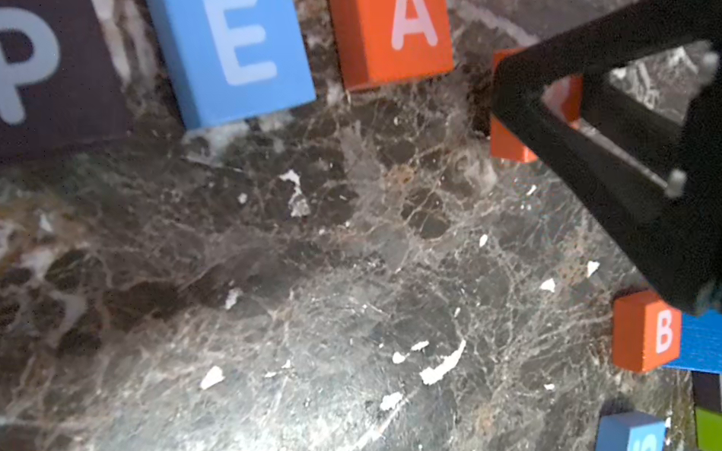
Operator: Which one is less deep in the scene, the point at (352, 87) or the point at (699, 246)? Reply in plain English.
Robot: Comparing the point at (352, 87) with the point at (699, 246), the nearer to the camera is the point at (699, 246).
Operator: Please tell me the depth of the point at (500, 23) as seen from the camera. Use centimeters. Reply in plain English.
Robot: In this image, the depth of the point at (500, 23) is roughly 17.9 cm.
Operator: I'm trying to figure out if the point at (620, 264) or the point at (386, 17) is closer to the camera. Which? Reply in plain English.
Robot: Comparing the point at (620, 264) with the point at (386, 17), the nearer to the camera is the point at (386, 17).
Operator: Measure how far the point at (620, 264) and the point at (500, 23) are from each other. Use centimeters. Reply in plain English.
Robot: The vector from the point at (620, 264) to the point at (500, 23) has a length of 11.6 cm.
Operator: distance camera the point at (28, 147)
Use centimeters. Reply in plain English.
Robot: Looking through the camera, the point at (28, 147) is about 9.9 cm away.
Operator: How far is the point at (544, 237) from where the picture was taken (centimeters)? Reply in plain English.
Robot: Looking through the camera, the point at (544, 237) is about 19.7 cm away.
Operator: What is the Euclidean distance between the point at (28, 147) and the point at (699, 246) (centimeters)? Reply in plain English.
Robot: The real-world distance between the point at (28, 147) and the point at (699, 246) is approximately 13.0 cm.
